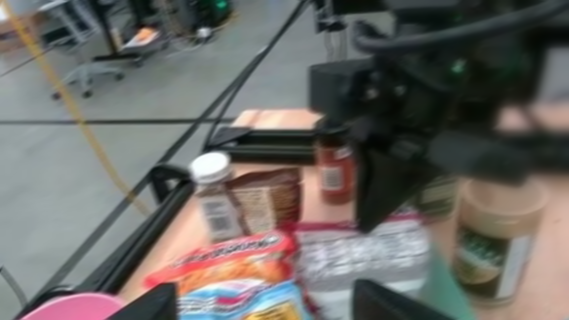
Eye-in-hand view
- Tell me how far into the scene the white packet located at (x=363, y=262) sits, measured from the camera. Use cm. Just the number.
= 34
